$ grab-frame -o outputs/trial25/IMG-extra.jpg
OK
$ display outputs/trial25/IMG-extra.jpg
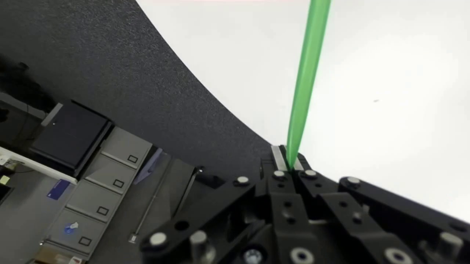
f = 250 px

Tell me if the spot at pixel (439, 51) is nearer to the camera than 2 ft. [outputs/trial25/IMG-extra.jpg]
yes
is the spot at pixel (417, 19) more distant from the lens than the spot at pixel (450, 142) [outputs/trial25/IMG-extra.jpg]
no
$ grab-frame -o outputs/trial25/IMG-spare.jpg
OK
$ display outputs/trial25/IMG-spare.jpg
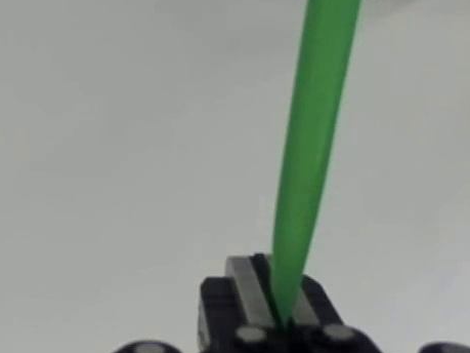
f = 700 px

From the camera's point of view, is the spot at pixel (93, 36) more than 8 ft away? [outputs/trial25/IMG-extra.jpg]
no
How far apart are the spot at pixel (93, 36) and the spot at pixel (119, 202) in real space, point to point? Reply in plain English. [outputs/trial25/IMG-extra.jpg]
~5.9 ft
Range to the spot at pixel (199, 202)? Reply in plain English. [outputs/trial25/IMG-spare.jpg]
1.0 ft.
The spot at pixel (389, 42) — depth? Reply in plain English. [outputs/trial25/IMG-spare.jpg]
1.0 ft, roughly.
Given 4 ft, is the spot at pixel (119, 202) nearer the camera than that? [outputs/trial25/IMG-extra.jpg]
no
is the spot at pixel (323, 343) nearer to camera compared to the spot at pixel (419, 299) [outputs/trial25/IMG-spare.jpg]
yes
